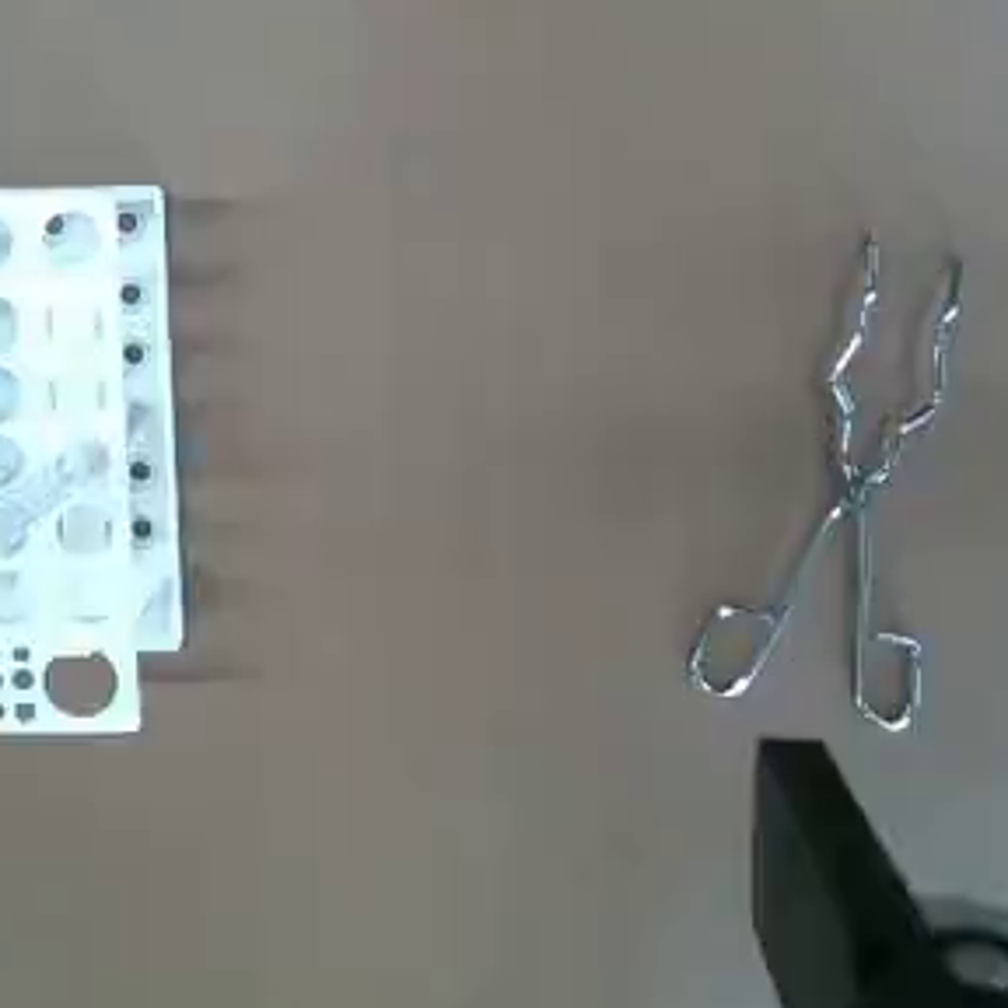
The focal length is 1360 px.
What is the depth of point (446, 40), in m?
0.613
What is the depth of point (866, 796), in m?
0.659
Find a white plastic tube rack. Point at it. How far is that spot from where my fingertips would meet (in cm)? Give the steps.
Where the fingertips would meet: at (364, 757), depth ≈ 15.6 cm
White plastic tube rack: at (50, 456), depth ≈ 54.8 cm
Forward = object depth - fingertip depth = 54.8 - 15.6 = 39.2 cm
Right of the fingertips ≈ -14.7 cm
Down from the fingertips ≈ 0.6 cm
Straight-line distance = √(forward² + right² + down²) = √(39.2² + (-14.7)² + 0.6²) = 41.9 cm
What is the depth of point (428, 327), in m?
0.631
